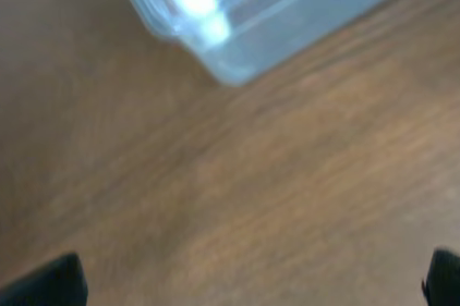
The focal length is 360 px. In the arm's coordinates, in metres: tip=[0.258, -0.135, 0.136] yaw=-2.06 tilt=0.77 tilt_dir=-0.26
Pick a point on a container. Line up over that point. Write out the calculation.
Container: pixel (247, 24)
Going straight down, the gripper lands at: (306, 257)
Gap right in the picture: about -0.023 m
Gap up in the picture: about 0.131 m
Picture right, in the arm's axes = (cos(yaw), sin(yaw)) = (cos(-2.06), sin(-2.06)) = (-0.470, -0.883)
Picture up, in the arm's axes = (-sin(yaw), cos(yaw)) = (0.883, -0.470)
Move = gap right * picture right + gap up * picture up = -0.023 * (-0.470, -0.883) + 0.131 * (0.883, -0.470) = (0.126, -0.041) m
New position = tip + move = (0.258, -0.135) + (0.126, -0.041) = (0.384, -0.176) m
Length of the move = sqrt(0.126^2 + (-0.041)^2) = 0.133 m
Already lined up (within 0.02 m)? 0.133 >= 0.02, so no
